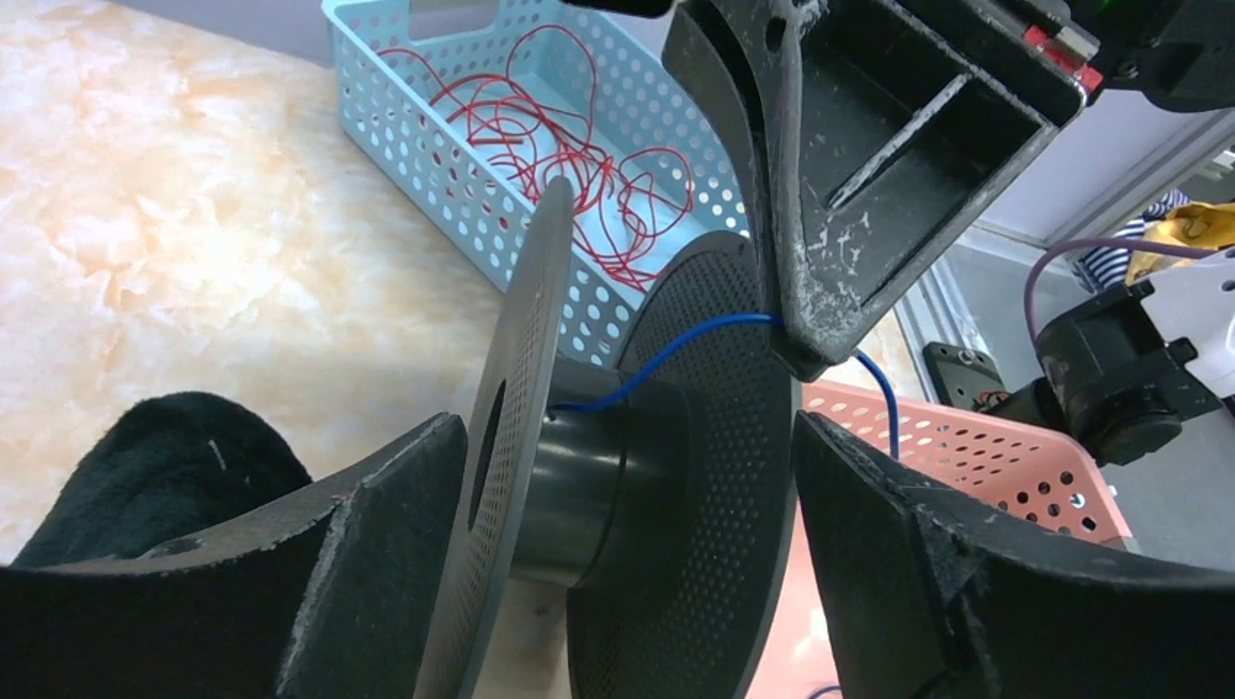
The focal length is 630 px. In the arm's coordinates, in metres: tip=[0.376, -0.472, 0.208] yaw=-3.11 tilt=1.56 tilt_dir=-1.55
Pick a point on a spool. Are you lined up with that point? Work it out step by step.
Spool: at (581, 482)
Where the gripper would land if lowered vertically: (563, 540)
Gap right in the picture ≈ 0.001 m
Gap up in the picture ≈ 0.014 m
Picture right, in the arm's axes = (cos(yaw), sin(yaw)) = (cos(-3.11), sin(-3.11)) = (-1.000, -0.032)
Picture up, in the arm's axes = (-sin(yaw), cos(yaw)) = (0.032, -1.000)
Move = gap right * picture right + gap up * picture up = 0.001 * (-1.000, -0.032) + 0.014 * (0.032, -1.000) = (-0.001, -0.014) m
New position = tip + move = (0.376, -0.472) + (-0.001, -0.014) = (0.375, -0.486) m
Distance to move = sqrt((-0.001)^2 + (-0.014)^2) = 0.014 m
Lined up (within 0.02 m)? 0.014 < 0.02, so yes
